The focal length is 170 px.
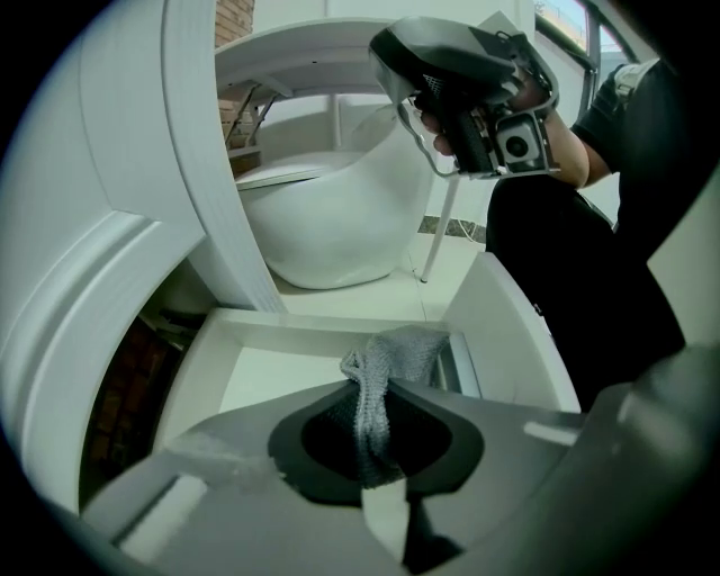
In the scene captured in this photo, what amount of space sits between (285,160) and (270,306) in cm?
45.0

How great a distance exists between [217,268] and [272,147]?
37.86 inches

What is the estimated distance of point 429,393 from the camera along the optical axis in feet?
0.260

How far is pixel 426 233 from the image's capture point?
3.250 ft

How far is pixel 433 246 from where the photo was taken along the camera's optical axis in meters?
0.590

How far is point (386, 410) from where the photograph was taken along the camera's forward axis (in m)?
0.090

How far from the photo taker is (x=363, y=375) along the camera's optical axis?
10.0 centimetres

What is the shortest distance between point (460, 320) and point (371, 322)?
7.5 centimetres

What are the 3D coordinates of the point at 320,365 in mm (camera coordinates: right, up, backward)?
(-48, -79, -171)

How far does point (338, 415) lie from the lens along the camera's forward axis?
0.242ft

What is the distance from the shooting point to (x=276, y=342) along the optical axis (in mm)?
161

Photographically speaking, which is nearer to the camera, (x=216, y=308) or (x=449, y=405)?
(x=449, y=405)

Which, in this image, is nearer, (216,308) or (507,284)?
(507,284)

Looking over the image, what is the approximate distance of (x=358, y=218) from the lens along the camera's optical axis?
448 mm

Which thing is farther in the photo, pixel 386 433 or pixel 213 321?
pixel 213 321

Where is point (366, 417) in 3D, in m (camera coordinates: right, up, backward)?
(0.001, -0.076, -0.088)

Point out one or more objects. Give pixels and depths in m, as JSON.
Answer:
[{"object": "grey cloth", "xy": [387, 360], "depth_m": 0.110}, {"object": "open bottom drawer", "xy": [502, 321], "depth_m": 0.082}]

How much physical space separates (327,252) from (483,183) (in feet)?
3.187
